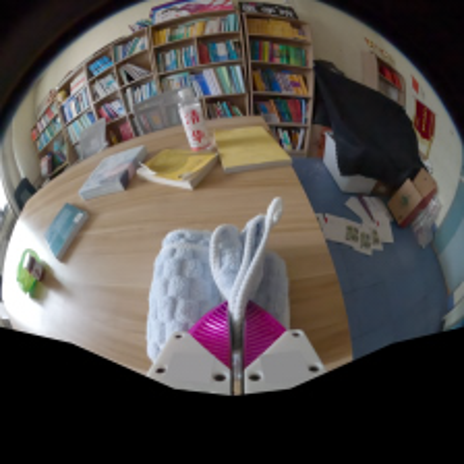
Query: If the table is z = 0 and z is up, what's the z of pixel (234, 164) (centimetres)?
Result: 1.7cm
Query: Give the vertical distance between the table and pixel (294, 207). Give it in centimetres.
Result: 0.0cm
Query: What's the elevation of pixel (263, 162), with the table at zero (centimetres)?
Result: 1.6cm
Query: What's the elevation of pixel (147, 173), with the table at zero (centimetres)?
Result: 2.8cm
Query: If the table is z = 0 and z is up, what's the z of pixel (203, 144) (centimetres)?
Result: 4.0cm
